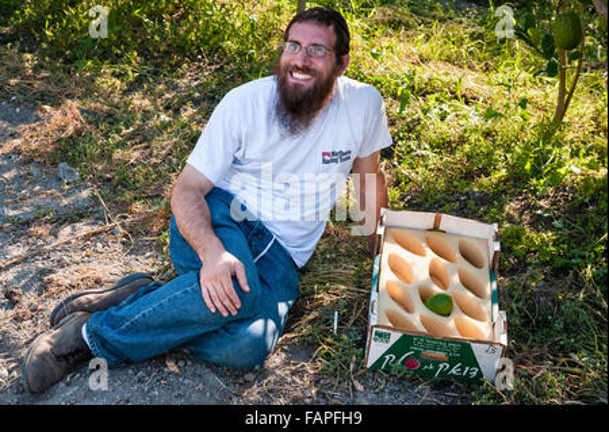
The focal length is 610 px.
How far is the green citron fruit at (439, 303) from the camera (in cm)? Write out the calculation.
Endpoints: (424, 304), (453, 304)
Physical size ≈ 10.8 cm
Size in the image = 453 - 424 = 29 px
Depth = focal length · physical size / size in the image = 610 · 10.8 / 29 = 227.2 cm
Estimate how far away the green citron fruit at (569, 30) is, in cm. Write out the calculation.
Endpoints: (567, 10), (567, 50)
Physical size ≈ 17.0 cm
Size in the image = 50 - 10 = 40 px
Depth = focal length · physical size / size in the image = 610 · 17.0 / 40 = 259.2 cm
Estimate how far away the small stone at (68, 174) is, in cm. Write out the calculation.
Endpoints: (58, 165), (78, 178)
Physical size ≈ 13.9 cm
Size in the image = √((78 - 58)² + (178 - 165)²) = 24 px
Depth = focal length · physical size / size in the image = 610 · 13.9 / 24 = 353.3 cm
